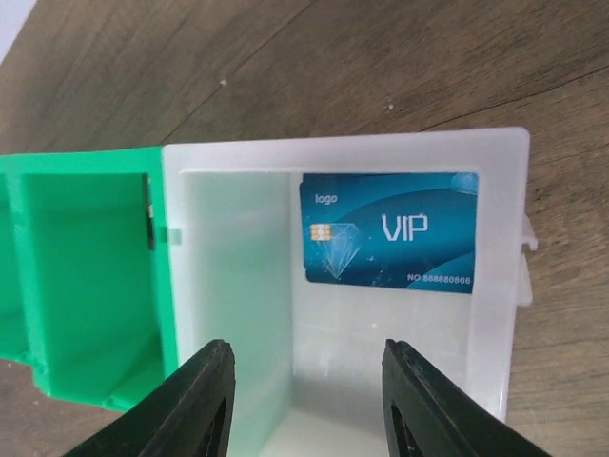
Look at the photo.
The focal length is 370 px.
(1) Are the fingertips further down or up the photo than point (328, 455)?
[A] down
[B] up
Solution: B
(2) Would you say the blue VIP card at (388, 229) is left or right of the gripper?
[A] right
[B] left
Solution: A
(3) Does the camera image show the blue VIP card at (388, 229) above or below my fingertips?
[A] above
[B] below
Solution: A
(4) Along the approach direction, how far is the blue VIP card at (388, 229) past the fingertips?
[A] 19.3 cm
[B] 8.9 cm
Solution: B
